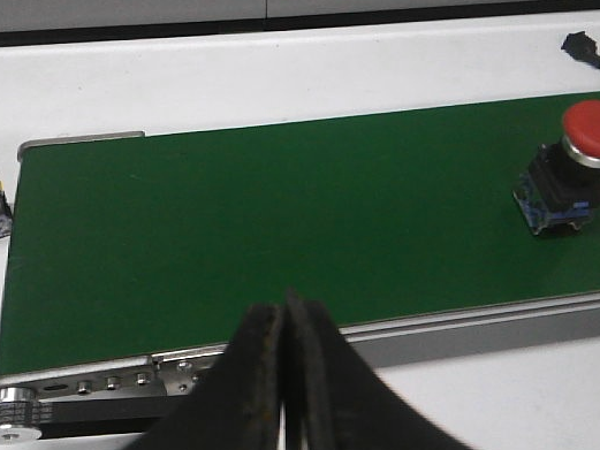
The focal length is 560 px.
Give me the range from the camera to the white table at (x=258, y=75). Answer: 50.4 centimeters
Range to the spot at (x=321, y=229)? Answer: 33.4 centimeters
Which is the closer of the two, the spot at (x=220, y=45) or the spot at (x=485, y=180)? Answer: The spot at (x=485, y=180)
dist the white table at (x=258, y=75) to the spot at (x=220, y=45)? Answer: 5.3 centimeters
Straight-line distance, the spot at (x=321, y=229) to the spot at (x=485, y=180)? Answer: 11.2 centimeters
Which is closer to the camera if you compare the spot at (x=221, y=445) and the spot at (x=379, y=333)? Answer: The spot at (x=221, y=445)
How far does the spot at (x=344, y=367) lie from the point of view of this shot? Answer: 8.7 centimeters
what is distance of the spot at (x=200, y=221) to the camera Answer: 33.2 centimeters
